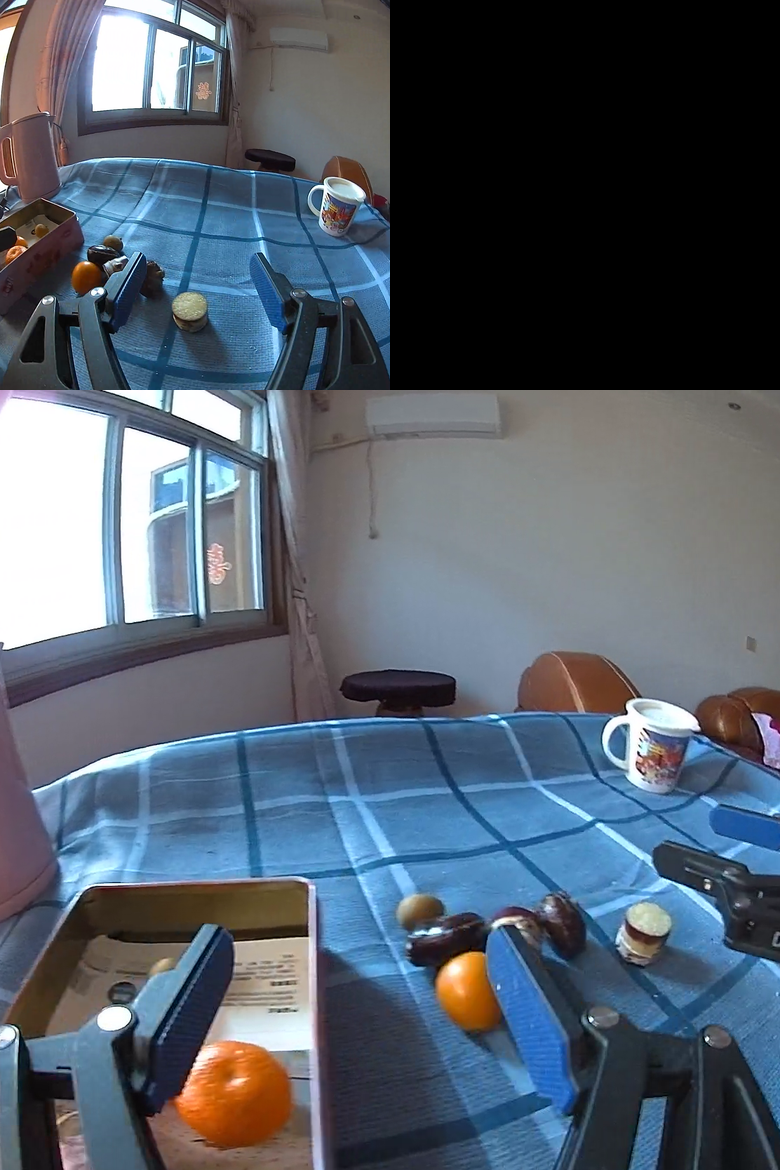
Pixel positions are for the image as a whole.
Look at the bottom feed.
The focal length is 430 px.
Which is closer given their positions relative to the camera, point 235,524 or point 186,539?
point 186,539

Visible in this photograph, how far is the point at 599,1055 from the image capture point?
0.061 metres

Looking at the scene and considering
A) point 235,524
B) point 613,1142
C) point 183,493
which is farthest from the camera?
point 235,524

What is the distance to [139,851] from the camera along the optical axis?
0.317 metres

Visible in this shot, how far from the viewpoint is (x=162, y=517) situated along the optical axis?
1320mm

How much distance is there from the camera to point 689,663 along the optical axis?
7.022 ft

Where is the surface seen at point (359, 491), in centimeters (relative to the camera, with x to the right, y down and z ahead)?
(-15.1, -175.8, 217.7)

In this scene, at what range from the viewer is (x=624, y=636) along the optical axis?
2.195 m

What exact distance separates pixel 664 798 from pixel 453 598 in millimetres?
2172

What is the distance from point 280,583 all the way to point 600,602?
184.1 cm

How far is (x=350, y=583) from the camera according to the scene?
7.908ft

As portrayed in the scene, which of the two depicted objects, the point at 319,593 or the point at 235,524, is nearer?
the point at 235,524

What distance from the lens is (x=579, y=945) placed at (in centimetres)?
21.8

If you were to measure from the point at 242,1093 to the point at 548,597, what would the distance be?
8.541ft

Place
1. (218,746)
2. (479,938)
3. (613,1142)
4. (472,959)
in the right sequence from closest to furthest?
(613,1142) < (472,959) < (479,938) < (218,746)

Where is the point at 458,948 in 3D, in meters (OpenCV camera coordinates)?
(0.037, 0.086, 0.207)

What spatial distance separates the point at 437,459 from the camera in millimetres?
2017

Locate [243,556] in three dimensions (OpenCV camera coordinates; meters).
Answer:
(-0.751, -1.227, 1.993)

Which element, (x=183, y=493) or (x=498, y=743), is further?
(x=183, y=493)

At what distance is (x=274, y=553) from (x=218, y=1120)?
2478mm

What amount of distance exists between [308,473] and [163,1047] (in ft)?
9.613

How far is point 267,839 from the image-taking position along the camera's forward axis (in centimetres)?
35.1

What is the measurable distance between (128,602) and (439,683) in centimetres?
146.6
